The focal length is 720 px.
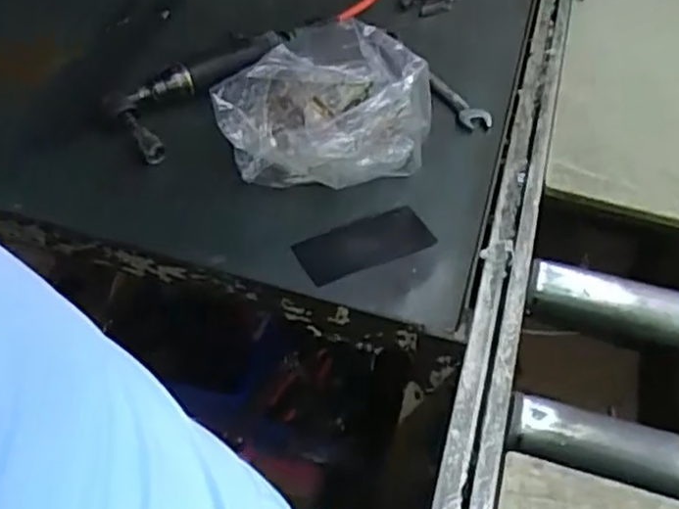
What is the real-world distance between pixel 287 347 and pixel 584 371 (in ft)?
1.575

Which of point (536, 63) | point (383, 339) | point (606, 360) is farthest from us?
point (606, 360)

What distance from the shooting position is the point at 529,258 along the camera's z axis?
2.167 ft

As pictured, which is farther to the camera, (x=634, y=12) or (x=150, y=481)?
(x=634, y=12)

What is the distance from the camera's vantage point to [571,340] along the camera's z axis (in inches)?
44.59

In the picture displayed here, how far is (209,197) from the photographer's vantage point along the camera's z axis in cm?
67.8

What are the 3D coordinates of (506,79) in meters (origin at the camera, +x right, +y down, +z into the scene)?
(0.186, -0.196, 0.799)

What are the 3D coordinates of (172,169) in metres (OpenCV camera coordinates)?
(-0.163, -0.084, 0.705)

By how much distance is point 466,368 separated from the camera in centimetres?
56.8

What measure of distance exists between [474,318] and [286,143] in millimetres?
236

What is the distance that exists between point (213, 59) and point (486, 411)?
0.454 meters

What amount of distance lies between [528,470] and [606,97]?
1.535ft

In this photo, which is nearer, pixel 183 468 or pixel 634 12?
pixel 183 468

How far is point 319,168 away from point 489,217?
0.166 metres

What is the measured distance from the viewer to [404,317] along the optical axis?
0.580m

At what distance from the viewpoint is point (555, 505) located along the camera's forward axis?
50.4 cm

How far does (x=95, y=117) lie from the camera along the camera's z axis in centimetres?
72.6

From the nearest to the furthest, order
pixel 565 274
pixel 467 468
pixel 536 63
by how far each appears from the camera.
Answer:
pixel 467 468 < pixel 565 274 < pixel 536 63

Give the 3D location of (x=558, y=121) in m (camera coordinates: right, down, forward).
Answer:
(0.235, -0.143, 0.769)

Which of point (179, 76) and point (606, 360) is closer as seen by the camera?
point (179, 76)

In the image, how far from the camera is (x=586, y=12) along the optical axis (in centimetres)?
93.8

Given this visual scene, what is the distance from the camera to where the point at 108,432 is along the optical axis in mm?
210

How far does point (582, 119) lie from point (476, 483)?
44.5 centimetres
